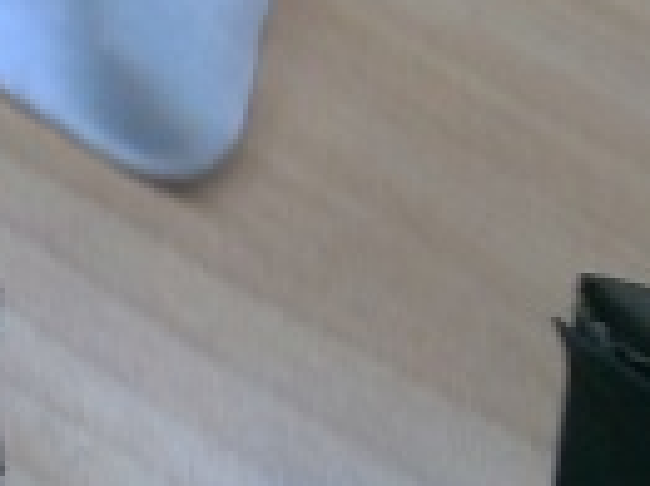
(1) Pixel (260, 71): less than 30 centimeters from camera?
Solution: Yes
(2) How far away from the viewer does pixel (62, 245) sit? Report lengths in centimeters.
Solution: 15.9 centimeters
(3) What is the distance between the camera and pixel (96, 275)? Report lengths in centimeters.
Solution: 15.7 centimeters
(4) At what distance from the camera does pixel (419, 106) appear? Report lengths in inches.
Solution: 7.0 inches
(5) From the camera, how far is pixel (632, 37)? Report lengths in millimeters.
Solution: 187 millimeters
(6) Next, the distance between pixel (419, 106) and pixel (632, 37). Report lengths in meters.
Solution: 0.039 meters
